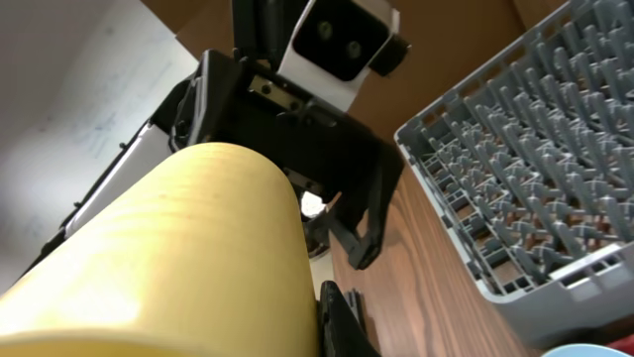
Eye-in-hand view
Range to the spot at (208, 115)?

14.5 cm

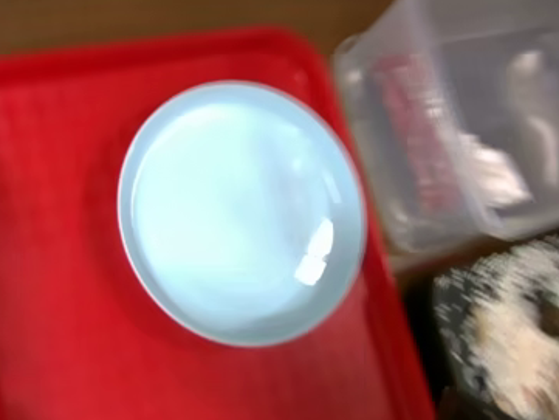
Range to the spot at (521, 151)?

49.8 cm

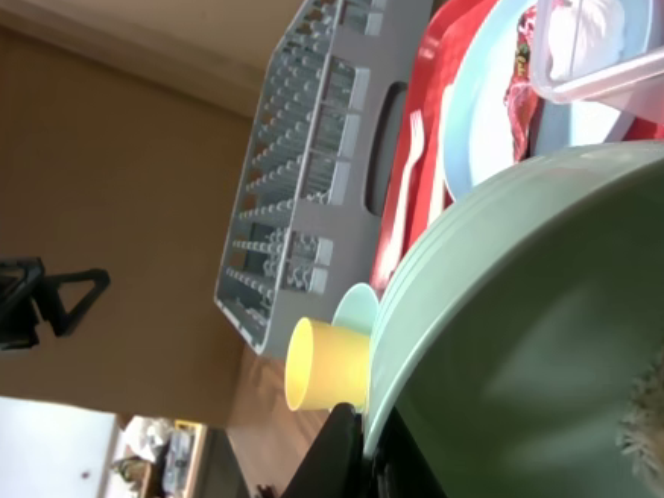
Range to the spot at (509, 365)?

13.5 cm

